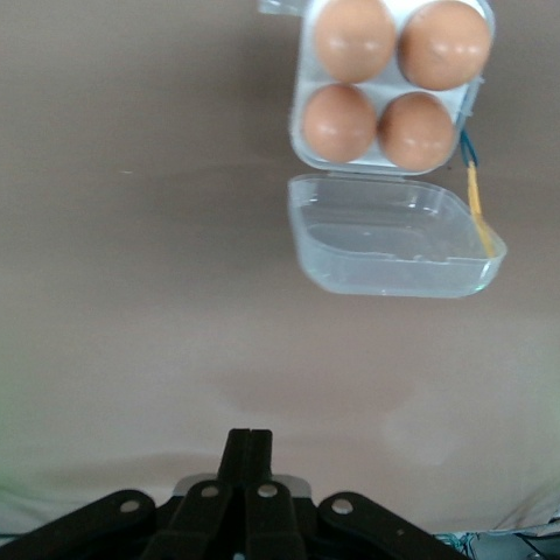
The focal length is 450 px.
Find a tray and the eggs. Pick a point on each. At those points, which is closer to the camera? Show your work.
Tray: pixel (303, 110), depth ≈ 24.9 cm
Eggs: pixel (356, 37), depth ≈ 21.0 cm
Depths: 21.0 < 24.9
Closer to the camera: eggs
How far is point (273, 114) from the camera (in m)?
0.292
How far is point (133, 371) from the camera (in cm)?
43.4
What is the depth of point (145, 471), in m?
0.548
